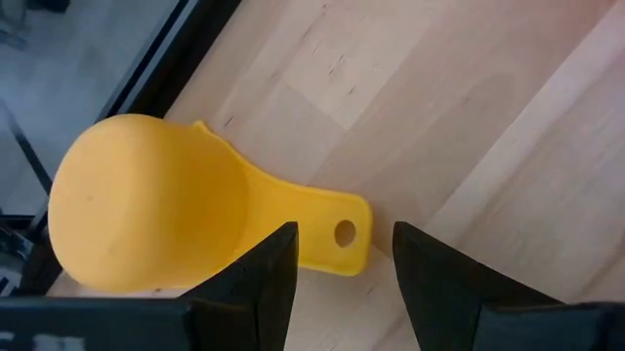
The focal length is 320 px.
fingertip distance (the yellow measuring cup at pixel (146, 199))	0.069 meters
